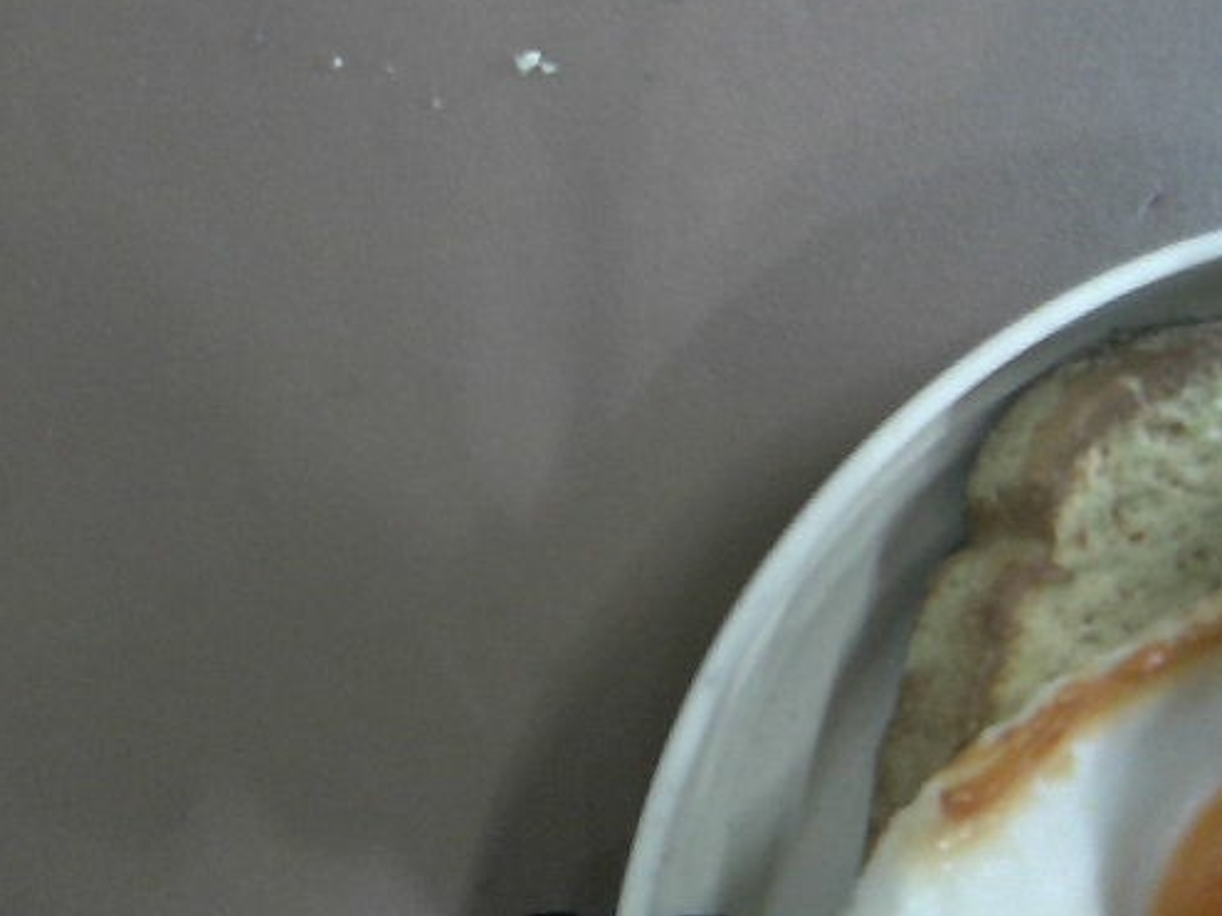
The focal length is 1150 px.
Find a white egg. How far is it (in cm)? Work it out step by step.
Pixel: (1035, 845)
Opposite edges: (1014, 719), (1164, 869)
Size in pixels = sqrt((1164 - 1014)^2 + (869 - 719)^2) = 212 px
True size ≈ 2.3 cm
Distance = focal length * true size / size in pixels = 1150 * 2.3 / 212 = 12.5 cm
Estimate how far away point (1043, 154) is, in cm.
16.6
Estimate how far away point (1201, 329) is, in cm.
13.9
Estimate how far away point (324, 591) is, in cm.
15.1
